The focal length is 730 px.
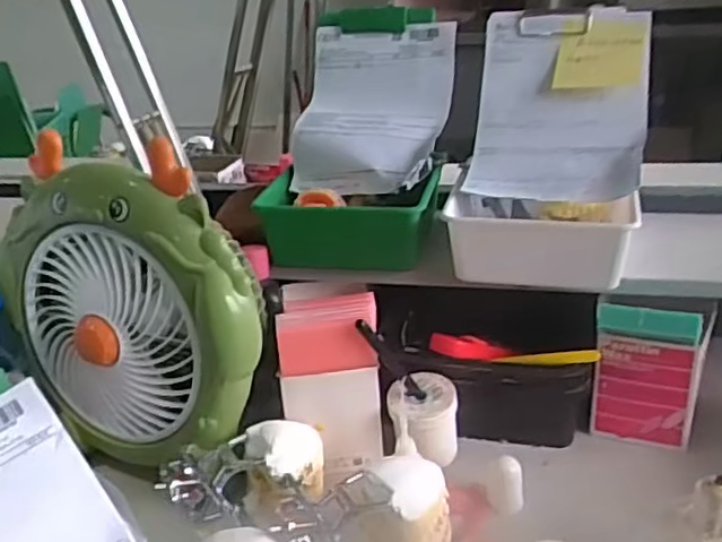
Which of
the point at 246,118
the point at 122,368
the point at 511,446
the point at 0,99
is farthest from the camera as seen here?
the point at 0,99

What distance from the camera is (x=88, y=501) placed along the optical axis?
40.3cm

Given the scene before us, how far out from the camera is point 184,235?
0.518 metres

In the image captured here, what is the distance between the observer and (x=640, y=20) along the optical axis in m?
0.607

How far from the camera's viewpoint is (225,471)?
0.529 metres

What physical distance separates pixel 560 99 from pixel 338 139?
0.204 metres

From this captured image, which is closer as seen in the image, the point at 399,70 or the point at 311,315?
the point at 311,315

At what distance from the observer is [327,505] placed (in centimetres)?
49.2

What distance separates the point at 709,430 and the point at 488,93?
396mm

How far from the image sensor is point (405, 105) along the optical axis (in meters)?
0.704

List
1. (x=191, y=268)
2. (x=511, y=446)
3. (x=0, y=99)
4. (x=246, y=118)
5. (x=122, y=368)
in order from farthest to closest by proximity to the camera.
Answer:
(x=0, y=99), (x=246, y=118), (x=511, y=446), (x=122, y=368), (x=191, y=268)

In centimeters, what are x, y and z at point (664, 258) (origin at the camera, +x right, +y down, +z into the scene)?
(44.2, -1.8, 105.4)

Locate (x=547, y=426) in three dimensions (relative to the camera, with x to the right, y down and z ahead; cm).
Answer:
(15.7, 13.0, 61.2)

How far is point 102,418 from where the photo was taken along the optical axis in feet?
1.968

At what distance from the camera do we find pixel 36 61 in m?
2.227

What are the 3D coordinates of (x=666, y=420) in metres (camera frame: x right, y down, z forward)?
(0.254, 0.124, 0.604)

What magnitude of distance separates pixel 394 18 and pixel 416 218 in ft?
0.742

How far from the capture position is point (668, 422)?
0.604 metres

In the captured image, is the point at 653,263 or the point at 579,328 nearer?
the point at 579,328

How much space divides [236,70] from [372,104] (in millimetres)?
299

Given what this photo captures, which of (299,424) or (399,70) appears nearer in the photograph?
(299,424)

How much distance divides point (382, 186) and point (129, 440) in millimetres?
305

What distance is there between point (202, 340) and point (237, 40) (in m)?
0.515
